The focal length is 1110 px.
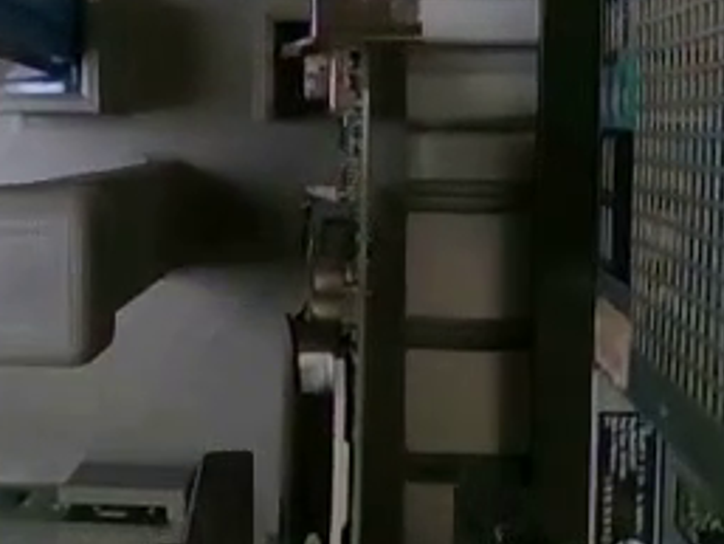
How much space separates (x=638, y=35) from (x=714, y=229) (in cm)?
7.5

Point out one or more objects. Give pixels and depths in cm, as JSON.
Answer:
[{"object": "gpu", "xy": [331, 441], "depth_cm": 24.8}]

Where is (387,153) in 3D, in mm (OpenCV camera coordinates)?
(7, -34, 317)

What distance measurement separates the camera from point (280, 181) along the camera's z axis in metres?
0.315

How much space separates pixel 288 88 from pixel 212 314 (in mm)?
74

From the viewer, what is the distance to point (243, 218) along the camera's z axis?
316mm

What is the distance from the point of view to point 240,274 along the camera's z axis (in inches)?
12.54

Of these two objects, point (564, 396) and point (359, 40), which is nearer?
point (359, 40)

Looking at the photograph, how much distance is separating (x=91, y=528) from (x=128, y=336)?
0.054m

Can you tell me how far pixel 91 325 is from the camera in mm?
181

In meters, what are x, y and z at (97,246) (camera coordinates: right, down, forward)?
(-0.044, -0.004, 0.181)

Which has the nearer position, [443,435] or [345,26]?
[345,26]

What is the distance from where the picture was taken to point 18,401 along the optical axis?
1.062 ft

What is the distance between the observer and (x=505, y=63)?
31.8cm

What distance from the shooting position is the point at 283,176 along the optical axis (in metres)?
0.315

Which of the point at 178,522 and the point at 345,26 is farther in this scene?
the point at 178,522

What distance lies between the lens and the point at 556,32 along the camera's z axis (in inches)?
11.70

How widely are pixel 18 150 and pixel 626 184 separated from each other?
0.169 metres
